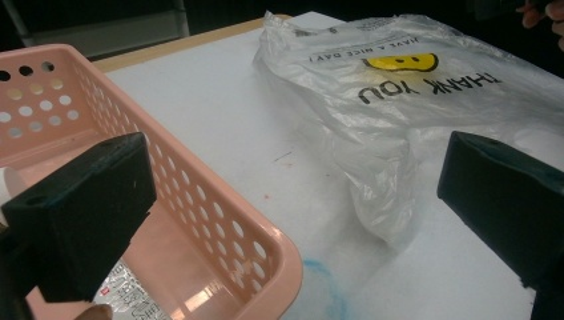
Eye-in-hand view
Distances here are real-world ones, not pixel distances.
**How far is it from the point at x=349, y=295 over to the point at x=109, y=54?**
Around 1.812 m

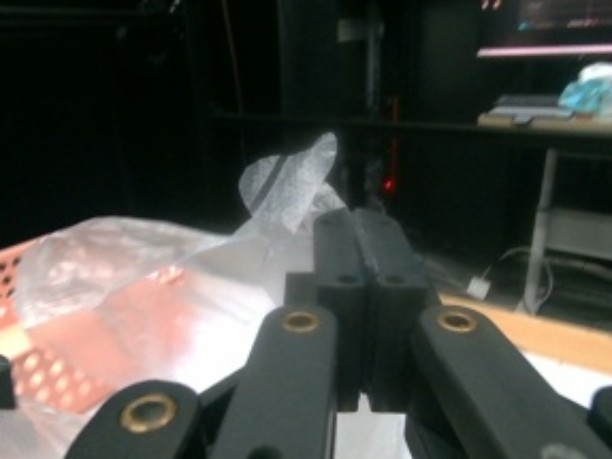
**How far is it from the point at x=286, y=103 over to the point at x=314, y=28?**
Around 0.262 m

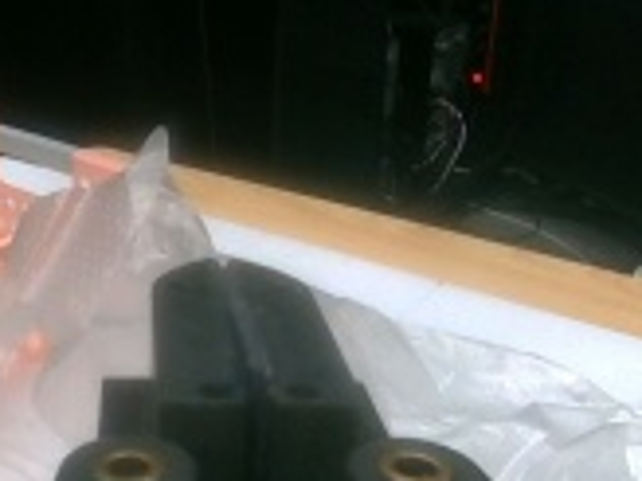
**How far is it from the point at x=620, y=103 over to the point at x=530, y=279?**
Around 1.461 m

